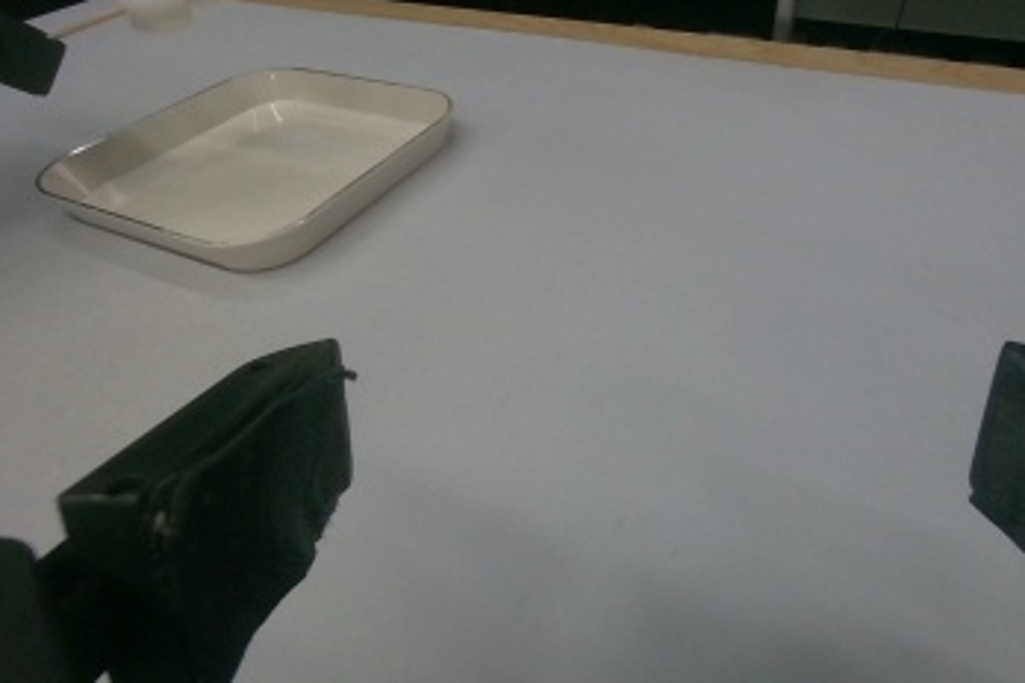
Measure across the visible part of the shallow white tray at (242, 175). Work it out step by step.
Actual size ≈ 15.6 cm
Opposite edges: (125, 232), (427, 92)
Apparent size = sqrt((427 - 125)^2 + (232 - 92)^2) = 333 px
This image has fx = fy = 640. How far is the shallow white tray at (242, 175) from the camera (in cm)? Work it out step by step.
Depth = focal length * actual size / apparent size = 640 * 15.6 / 333 = 30.0 cm
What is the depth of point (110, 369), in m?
0.219
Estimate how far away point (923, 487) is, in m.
0.174
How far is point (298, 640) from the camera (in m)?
0.150
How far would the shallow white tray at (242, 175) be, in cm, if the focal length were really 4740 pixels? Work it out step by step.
Depth = focal length * actual size / apparent size = 4740 * 15.6 / 333 = 222.1 cm
